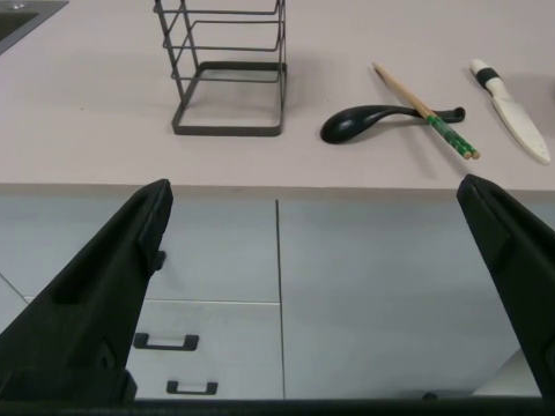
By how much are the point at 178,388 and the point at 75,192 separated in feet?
1.832

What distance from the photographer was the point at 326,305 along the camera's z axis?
51.4 centimetres

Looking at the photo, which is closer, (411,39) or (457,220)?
(457,220)

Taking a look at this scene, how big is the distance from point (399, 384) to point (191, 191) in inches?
24.40

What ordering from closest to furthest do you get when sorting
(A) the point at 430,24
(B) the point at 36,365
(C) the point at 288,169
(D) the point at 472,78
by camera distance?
(B) the point at 36,365 → (C) the point at 288,169 → (D) the point at 472,78 → (A) the point at 430,24

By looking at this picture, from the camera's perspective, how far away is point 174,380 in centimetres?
75.8

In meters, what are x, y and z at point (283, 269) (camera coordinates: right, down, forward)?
(0.007, 0.074, 0.455)

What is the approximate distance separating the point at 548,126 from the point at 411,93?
0.153 metres

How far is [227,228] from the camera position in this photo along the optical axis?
0.405m

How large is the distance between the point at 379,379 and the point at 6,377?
0.760 meters

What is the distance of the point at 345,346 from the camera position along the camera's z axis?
61.1cm

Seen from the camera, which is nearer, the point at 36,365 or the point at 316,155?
the point at 36,365

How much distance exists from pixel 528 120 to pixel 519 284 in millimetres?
387

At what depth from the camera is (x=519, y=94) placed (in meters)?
0.455

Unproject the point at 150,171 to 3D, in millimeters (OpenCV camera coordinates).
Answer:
(-121, -35, 367)

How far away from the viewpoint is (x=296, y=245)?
1.375ft

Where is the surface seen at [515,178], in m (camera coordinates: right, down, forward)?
(0.222, -0.028, 0.346)

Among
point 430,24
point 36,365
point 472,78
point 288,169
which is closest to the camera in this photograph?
point 36,365

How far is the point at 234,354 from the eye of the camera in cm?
65.1

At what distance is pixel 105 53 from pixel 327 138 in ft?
1.243

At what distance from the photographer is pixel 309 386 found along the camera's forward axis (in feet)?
2.493

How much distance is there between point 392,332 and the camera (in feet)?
1.859
